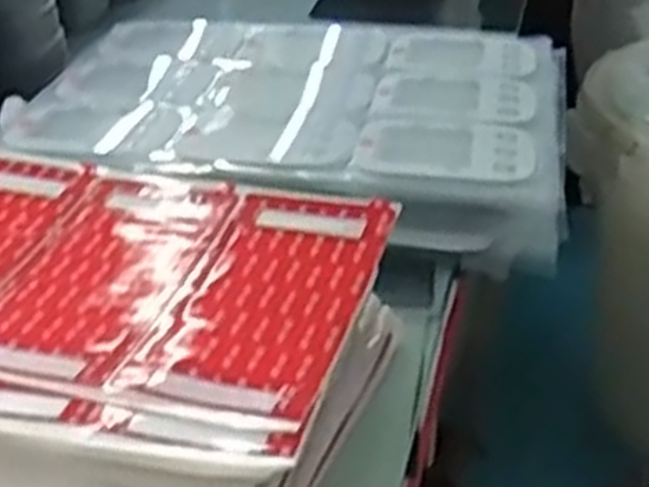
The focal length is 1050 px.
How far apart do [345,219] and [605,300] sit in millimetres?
1133

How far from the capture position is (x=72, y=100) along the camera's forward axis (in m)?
0.861

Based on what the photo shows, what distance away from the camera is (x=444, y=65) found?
35.69 inches

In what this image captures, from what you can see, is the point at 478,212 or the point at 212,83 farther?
the point at 212,83

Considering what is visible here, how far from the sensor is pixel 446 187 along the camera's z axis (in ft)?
2.369

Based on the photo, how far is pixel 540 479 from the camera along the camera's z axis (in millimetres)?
1903

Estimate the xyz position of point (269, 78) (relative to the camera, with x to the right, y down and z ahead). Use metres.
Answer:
(-0.045, -0.134, 0.850)

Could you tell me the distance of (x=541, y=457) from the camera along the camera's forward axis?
1885 mm

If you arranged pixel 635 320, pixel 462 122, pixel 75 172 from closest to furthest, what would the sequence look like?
pixel 75 172
pixel 462 122
pixel 635 320

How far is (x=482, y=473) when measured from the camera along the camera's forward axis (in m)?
1.924

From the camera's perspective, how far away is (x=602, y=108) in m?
1.497

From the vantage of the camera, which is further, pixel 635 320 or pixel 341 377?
pixel 635 320

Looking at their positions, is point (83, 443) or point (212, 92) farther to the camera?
point (212, 92)

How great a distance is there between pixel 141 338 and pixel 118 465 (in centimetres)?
9.3

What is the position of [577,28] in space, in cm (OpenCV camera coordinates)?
(45.7, -38.9, 191.3)

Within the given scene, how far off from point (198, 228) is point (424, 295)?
0.537 ft

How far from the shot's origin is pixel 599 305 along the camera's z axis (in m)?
1.691

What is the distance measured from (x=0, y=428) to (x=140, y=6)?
0.976 metres

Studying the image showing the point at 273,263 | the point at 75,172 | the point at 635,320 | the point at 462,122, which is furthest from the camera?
the point at 635,320

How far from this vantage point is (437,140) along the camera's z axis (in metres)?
0.772

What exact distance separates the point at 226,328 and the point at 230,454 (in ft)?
0.342

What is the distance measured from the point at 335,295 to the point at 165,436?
0.140m

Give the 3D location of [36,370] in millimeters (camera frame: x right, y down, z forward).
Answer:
(-146, 64, 528)
